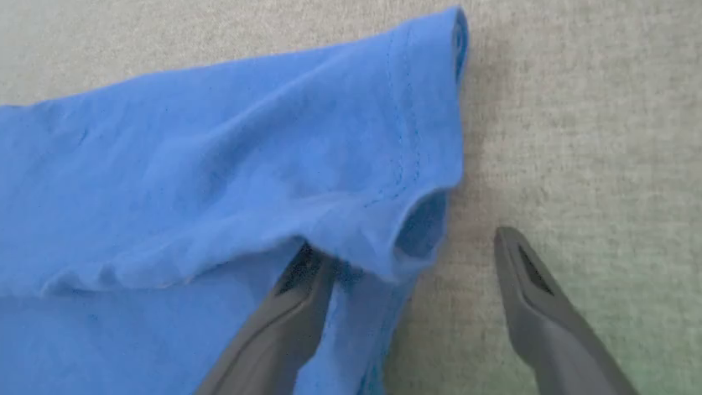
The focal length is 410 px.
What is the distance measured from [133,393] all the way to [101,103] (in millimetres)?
128

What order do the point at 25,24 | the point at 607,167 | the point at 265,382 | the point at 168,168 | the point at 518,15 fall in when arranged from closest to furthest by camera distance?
the point at 265,382, the point at 607,167, the point at 518,15, the point at 168,168, the point at 25,24

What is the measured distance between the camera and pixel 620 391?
60mm

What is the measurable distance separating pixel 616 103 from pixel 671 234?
37 millimetres

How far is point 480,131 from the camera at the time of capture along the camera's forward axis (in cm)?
11.8

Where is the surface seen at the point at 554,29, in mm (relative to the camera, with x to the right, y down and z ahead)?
(61, -51, 115)

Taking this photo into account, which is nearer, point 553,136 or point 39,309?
point 553,136

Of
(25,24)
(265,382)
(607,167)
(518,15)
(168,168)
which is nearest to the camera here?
(265,382)

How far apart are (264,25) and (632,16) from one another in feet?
0.469

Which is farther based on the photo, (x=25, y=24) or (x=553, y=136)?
(x=25, y=24)

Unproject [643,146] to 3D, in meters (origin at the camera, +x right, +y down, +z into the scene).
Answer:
(0.073, -0.013, 0.093)

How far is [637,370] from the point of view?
8.4 centimetres

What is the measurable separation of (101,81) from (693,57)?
25.6cm

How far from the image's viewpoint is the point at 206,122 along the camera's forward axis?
0.162 m

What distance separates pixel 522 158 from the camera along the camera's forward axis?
10.9 centimetres

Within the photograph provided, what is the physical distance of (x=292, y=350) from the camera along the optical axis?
0.264ft

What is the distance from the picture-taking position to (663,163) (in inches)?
3.53

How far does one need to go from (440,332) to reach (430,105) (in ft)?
0.200

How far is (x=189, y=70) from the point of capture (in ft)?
0.582

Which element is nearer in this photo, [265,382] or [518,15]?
[265,382]

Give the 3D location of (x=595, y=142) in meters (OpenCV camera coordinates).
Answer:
(0.064, -0.014, 0.099)

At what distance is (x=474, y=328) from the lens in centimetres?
10.5

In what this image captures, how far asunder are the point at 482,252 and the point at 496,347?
24 millimetres
